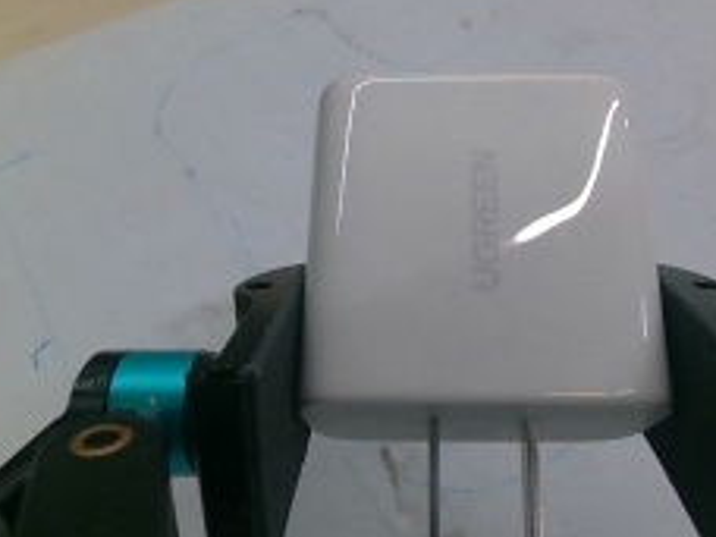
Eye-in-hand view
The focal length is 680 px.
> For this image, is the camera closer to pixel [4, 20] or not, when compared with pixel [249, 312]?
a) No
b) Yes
a)
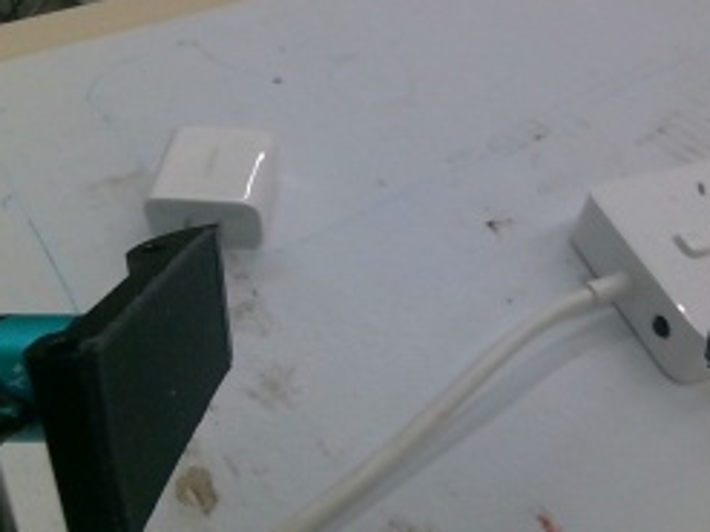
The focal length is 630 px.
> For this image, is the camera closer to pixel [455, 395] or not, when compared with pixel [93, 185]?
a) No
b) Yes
b)
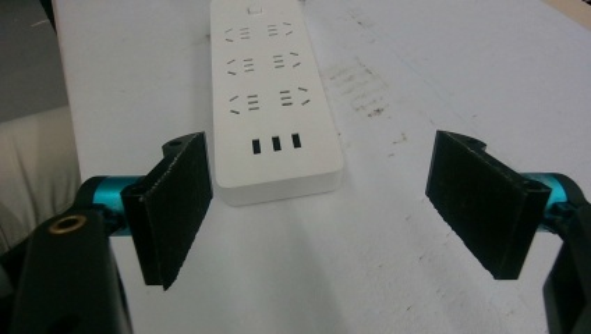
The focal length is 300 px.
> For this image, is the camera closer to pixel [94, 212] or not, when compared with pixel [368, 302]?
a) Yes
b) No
a)
